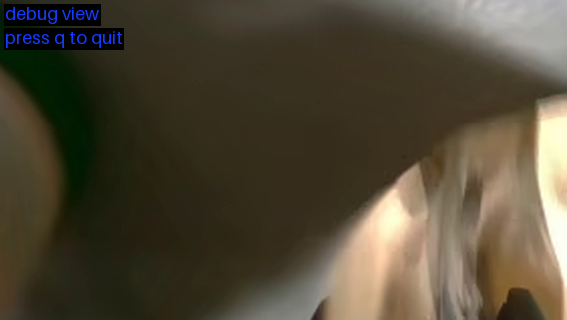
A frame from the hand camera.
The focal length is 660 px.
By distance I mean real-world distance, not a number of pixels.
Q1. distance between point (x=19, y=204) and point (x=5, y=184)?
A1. 0.5 cm

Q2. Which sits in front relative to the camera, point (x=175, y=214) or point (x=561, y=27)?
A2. point (x=561, y=27)

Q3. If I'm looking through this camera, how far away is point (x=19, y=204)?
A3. 13.5 cm

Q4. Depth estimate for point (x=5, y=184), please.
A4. 13.2 cm

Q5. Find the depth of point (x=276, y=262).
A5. 19.0 cm

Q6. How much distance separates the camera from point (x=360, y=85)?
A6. 16.4 cm

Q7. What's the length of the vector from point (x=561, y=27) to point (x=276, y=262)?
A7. 10.1 cm

